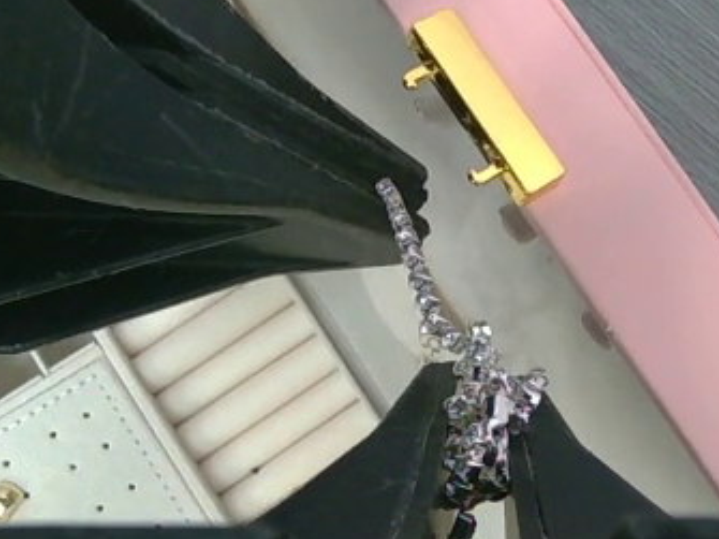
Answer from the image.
Operator: Which has the larger distance to the camera, the point at (198, 273) or the point at (511, 256)? Answer in a sentence.
Robot: From the camera's viewpoint, the farther of the point at (198, 273) and the point at (511, 256) is the point at (511, 256).
Operator: Estimate depth: the point at (59, 129). (in mm) Answer in a sentence.
Robot: In this image, the depth of the point at (59, 129) is roughly 89mm.
Operator: Give an estimate of the distance between the point at (432, 63) and the point at (59, 129). (in mm) Answer in a sentence.
Robot: The vector from the point at (432, 63) to the point at (59, 129) has a length of 60mm.
Operator: I want the one farther from the camera, the point at (301, 31) or the point at (432, 63). Answer in a sentence.
Robot: Between the point at (301, 31) and the point at (432, 63), the one lying at greater depth is the point at (301, 31).
Operator: distance camera the point at (468, 391)
(in mm) Answer in a sentence.
Robot: From where the picture was taken, the point at (468, 391) is about 118mm away.
